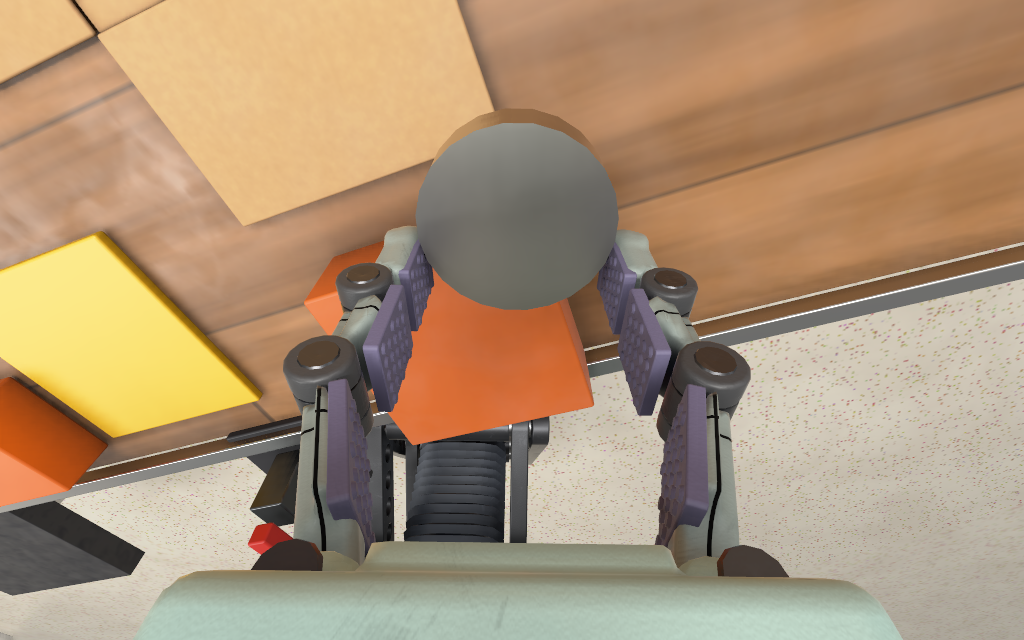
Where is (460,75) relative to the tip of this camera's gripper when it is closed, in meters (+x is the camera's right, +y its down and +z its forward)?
(-0.026, -0.104, 0.070)

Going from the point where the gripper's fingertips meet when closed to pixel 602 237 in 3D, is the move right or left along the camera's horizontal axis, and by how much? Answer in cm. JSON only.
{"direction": "right", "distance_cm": 2.6}

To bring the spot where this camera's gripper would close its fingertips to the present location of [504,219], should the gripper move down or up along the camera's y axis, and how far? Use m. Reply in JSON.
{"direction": "up", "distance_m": 0.018}

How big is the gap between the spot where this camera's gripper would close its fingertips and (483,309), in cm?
10.0

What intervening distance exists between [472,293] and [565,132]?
0.057 m

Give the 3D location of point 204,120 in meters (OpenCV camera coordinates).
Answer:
(-0.154, -0.100, 0.223)

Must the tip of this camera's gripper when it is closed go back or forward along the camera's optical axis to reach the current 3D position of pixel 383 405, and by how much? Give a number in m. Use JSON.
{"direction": "back", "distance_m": 0.030}

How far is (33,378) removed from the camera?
1.094 feet

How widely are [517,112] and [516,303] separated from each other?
0.058 m

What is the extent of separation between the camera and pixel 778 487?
1.918m

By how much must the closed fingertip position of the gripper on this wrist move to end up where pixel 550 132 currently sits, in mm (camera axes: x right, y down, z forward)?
(9, -37, -24)

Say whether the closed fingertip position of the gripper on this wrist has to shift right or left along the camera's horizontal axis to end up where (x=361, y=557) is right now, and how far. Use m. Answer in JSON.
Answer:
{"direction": "left", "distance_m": 0.026}

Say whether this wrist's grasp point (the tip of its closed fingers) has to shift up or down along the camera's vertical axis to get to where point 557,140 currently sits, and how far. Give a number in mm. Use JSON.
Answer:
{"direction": "up", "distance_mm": 36}

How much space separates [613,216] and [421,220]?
56mm

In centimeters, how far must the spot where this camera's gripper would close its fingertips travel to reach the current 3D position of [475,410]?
16.5

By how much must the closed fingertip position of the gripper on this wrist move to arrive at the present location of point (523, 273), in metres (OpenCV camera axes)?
(0.002, -0.003, 0.003)

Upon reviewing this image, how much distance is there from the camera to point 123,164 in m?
0.243

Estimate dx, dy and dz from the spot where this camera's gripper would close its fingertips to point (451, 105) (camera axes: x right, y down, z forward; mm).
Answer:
(-31, -93, 78)

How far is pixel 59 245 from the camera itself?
0.274 m

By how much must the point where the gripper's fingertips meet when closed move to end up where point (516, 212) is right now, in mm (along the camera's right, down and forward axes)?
(0, -20, -10)
